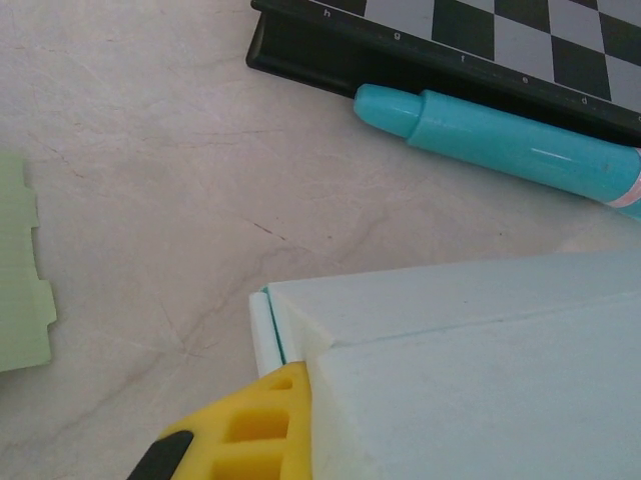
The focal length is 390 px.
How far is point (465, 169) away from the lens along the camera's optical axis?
24.4 centimetres

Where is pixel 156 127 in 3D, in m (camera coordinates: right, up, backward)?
(-0.084, 0.060, -0.207)

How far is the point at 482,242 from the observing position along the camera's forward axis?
0.744 ft

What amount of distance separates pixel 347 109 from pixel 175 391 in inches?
7.09

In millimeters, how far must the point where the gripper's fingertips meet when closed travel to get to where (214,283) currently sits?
105

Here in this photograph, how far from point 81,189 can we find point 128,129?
0.040 metres

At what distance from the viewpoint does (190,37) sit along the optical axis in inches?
9.16

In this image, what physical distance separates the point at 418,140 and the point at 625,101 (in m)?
0.134

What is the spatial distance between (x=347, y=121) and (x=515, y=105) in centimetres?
9.7

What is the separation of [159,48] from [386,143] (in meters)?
0.143

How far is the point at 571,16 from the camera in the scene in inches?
10.08

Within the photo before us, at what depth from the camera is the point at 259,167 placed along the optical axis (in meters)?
0.212

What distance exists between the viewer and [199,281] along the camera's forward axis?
0.602ft

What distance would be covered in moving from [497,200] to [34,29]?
0.281 m

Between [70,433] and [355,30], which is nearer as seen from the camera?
[70,433]

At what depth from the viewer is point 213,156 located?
20.8 cm

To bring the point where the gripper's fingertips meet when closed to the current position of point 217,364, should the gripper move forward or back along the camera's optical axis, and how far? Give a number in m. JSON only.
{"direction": "forward", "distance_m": 0.080}

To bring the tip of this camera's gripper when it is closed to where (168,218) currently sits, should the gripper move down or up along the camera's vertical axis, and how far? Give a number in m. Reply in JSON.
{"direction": "up", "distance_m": 0.046}

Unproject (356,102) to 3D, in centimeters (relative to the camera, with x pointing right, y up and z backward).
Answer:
(2.3, 7.8, -22.0)

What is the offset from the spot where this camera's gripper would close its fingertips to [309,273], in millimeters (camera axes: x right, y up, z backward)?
(-3, 19, -105)

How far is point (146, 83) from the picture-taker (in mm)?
215

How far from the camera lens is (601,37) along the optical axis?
255mm

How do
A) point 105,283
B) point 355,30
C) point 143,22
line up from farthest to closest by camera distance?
point 143,22 → point 355,30 → point 105,283

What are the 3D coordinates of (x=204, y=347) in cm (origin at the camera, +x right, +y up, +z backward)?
(-4.9, -4.7, -17.4)

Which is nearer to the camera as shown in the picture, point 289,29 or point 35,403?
point 35,403

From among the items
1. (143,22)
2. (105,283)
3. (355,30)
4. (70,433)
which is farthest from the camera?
(143,22)

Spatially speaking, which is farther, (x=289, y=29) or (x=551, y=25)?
(x=551, y=25)
